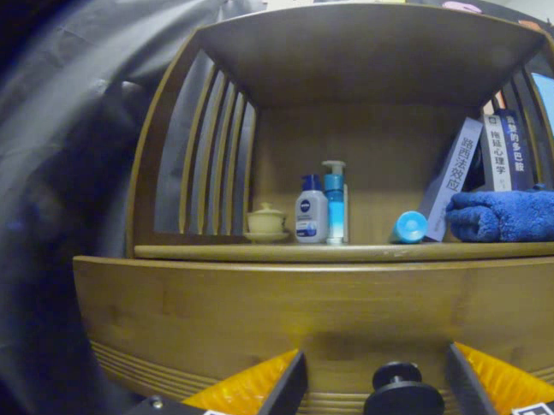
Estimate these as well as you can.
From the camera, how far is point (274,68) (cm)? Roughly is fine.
49 cm

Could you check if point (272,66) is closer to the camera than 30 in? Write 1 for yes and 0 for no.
1

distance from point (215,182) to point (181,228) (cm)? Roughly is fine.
13 cm

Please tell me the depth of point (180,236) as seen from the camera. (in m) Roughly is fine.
0.37 m

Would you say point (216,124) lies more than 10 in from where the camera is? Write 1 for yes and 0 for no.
1

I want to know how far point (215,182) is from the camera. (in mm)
485 mm

